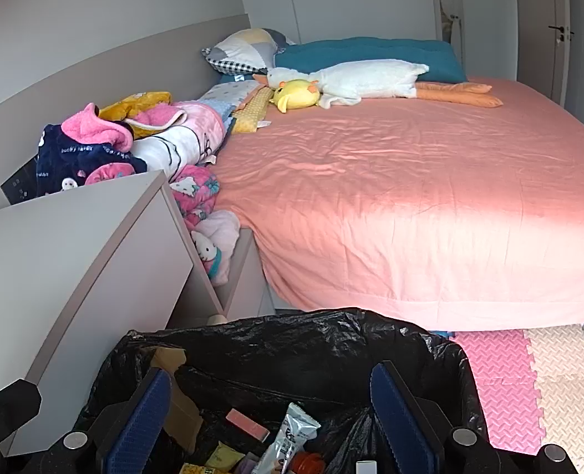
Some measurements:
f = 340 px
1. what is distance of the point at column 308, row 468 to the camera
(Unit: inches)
13.9 inches.
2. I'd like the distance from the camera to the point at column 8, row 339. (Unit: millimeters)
244 millimeters.
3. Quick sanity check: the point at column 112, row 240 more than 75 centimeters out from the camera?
No.
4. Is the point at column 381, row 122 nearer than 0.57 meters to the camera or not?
No.
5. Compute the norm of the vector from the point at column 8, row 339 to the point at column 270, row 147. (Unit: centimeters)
100.1 centimeters.
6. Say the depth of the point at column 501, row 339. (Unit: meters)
0.928 meters.
